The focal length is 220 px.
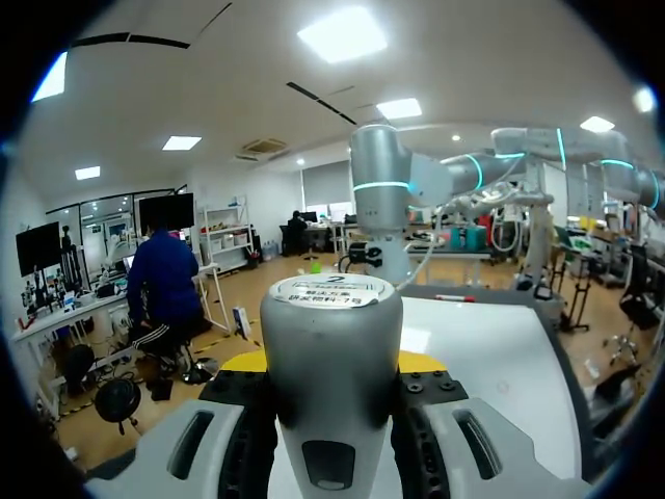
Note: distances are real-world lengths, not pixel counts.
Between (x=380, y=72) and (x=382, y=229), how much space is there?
2.451 m

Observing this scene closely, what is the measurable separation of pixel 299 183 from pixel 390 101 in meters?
4.033

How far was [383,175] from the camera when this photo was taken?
0.331m

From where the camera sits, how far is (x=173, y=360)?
121.5 cm

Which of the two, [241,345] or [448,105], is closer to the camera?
[241,345]

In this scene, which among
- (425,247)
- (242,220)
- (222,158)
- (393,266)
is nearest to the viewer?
(393,266)

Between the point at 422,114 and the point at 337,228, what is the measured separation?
3.463 meters

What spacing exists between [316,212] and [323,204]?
30.3 cm

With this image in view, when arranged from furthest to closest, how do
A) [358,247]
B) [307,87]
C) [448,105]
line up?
[448,105]
[307,87]
[358,247]

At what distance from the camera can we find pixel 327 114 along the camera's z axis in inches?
112.59

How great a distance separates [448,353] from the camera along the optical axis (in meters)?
0.409

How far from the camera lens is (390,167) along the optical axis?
0.330 metres

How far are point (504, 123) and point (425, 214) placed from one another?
2.835m

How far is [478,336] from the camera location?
1.452 ft

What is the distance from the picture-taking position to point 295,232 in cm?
554.9

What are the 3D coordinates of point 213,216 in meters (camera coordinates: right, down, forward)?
(-2.809, -0.917, 4.344)

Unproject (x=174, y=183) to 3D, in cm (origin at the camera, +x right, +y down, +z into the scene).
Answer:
(-419.0, -188.9, 423.7)

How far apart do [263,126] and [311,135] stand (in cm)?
106.4

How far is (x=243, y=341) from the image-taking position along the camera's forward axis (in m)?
1.853

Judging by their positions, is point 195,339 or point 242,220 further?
point 242,220

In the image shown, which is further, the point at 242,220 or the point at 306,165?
the point at 306,165

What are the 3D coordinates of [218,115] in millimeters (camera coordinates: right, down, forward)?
(-1632, -1936, 2220)

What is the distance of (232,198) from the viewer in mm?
4609
